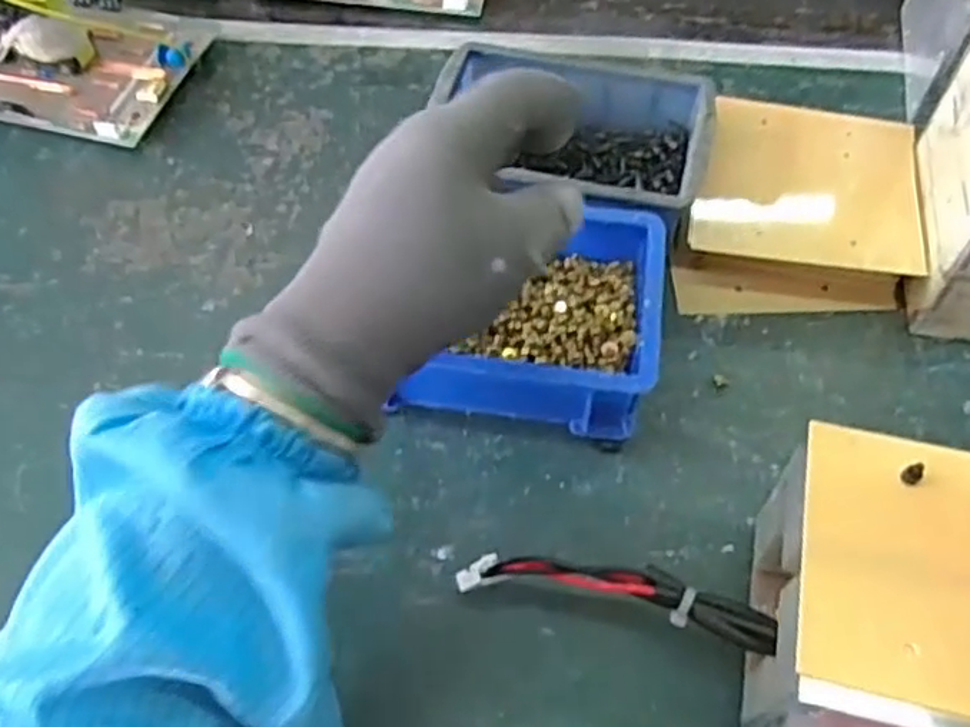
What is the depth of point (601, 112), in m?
0.43
